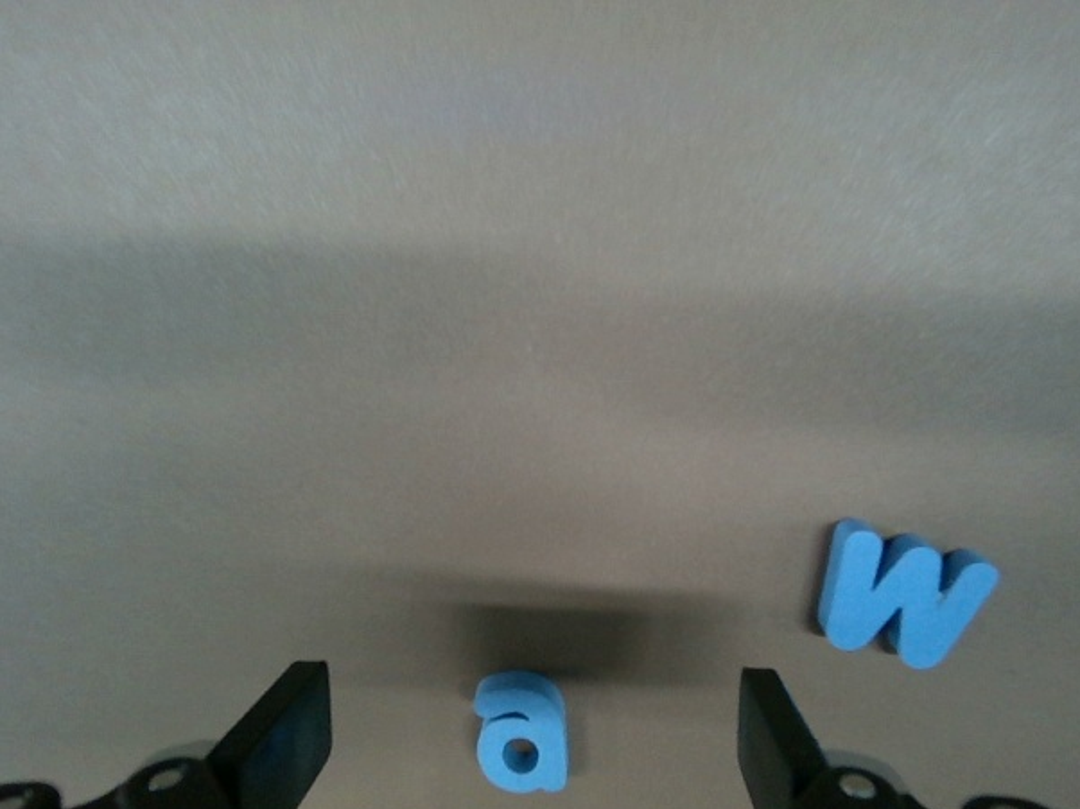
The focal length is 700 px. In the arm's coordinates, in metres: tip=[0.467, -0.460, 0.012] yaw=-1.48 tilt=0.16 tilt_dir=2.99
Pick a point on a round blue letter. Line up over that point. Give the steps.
Round blue letter: at (522, 732)
Going straight down, the gripper lands at: (543, 652)
Gap right in the picture ~ -0.006 m
Gap up in the picture ~ -0.021 m
Picture right, in the arm's axes = (cos(yaw), sin(yaw)) = (cos(-1.48), sin(-1.48)) = (0.091, -0.996)
Picture up, in the arm's axes = (-sin(yaw), cos(yaw)) = (0.996, 0.091)
Move = gap right * picture right + gap up * picture up = -0.006 * (0.091, -0.996) + (-0.021) * (0.996, 0.091) = (-0.021, 0.004) m
Goal = tip + move = (0.467, -0.460) + (-0.021, 0.004) = (0.446, -0.456) m
Length of the move = sqrt((-0.021)**2 + 0.004**2) = 0.021 m
Lined up already (within 0.02 m)? 0.021 >= 0.02, so no
